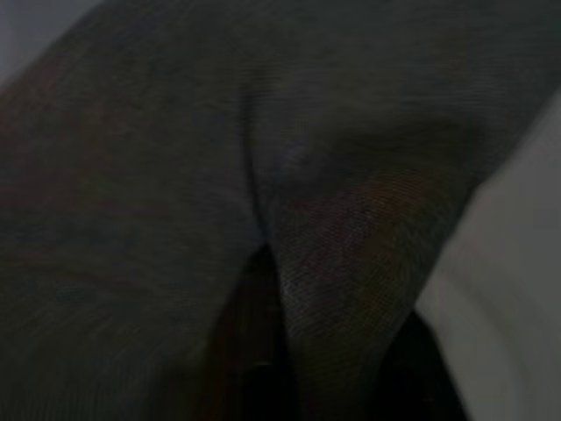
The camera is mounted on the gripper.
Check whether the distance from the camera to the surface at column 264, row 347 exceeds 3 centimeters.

Yes

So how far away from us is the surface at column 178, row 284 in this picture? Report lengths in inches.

Its depth is about 3.9 inches.

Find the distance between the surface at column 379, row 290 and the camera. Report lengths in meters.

About 0.071 meters.

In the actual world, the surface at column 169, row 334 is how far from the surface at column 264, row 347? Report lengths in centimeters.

Best guess: 4.6 centimeters.

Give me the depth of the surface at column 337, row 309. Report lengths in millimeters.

It's 65 millimeters away.

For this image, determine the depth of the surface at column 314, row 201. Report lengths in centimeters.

Its depth is about 8.6 centimeters.

